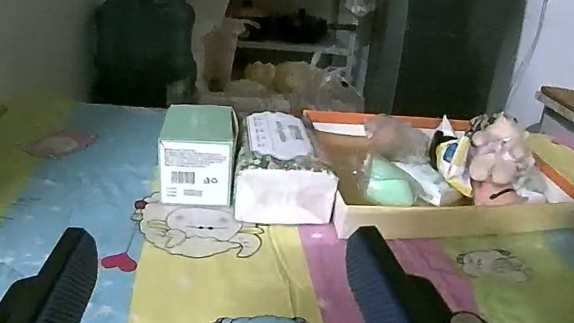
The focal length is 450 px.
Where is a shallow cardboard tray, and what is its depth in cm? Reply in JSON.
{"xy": [458, 217], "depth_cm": 36.0}
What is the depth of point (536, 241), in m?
0.355
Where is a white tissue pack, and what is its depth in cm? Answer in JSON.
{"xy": [284, 171], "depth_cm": 36.7}
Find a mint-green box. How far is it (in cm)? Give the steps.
Location: (197, 154)
Opposite edges: (158, 153), (234, 157)
Size in the image = sqrt((234 - 158)**2 + (157 - 153)**2) = 76 px
Physical size ~ 6.6 cm
Distance from the camera = focal length * physical size / size in the image = 450 * 6.6 / 76 = 39.1 cm
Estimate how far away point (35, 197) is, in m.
0.399
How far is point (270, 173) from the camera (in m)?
0.367
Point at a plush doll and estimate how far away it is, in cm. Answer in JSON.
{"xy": [497, 157], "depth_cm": 39.4}
